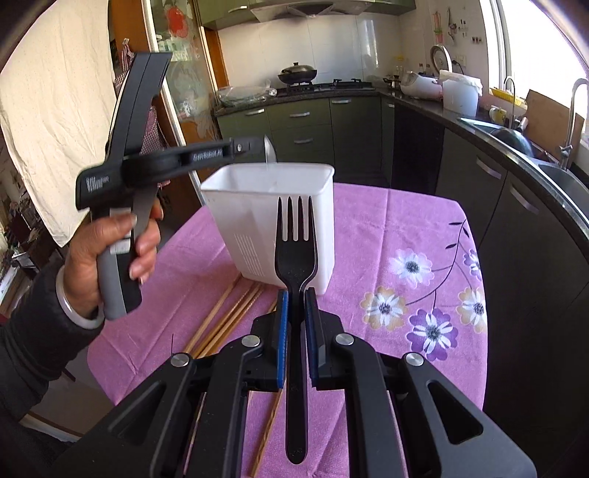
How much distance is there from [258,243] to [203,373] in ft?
0.642

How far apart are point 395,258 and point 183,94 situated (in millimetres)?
1508

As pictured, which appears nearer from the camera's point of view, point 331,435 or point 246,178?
point 331,435

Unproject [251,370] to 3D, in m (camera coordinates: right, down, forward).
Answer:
(-0.014, 0.045, 0.070)

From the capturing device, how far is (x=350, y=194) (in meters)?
0.465

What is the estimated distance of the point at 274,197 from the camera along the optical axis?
0.197 meters

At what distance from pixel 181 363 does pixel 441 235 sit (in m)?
0.409

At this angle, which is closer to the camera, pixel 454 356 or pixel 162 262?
pixel 454 356

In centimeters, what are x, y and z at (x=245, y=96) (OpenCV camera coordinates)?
(-36.8, -114.8, 148.1)

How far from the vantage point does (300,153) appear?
1.740m

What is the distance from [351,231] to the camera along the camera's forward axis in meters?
0.378

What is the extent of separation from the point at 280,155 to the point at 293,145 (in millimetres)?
145

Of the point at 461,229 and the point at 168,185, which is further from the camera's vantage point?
the point at 168,185

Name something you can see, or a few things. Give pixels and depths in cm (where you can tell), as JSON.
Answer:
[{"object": "white plastic utensil holder", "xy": [258, 191]}, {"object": "black plastic fork", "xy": [296, 250], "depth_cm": 13.9}, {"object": "clear plastic spoon", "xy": [270, 153]}]

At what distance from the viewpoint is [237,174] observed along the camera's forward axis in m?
0.268

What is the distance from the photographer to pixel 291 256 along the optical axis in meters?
0.137

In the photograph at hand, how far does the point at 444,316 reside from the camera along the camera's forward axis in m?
0.234

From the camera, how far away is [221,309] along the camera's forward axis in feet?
0.995
